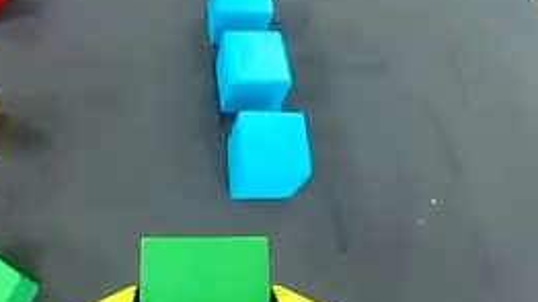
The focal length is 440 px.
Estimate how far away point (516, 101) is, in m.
0.259
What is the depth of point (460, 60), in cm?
26.7
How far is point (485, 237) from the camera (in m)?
0.208
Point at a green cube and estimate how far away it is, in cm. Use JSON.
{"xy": [204, 296], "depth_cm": 9.4}
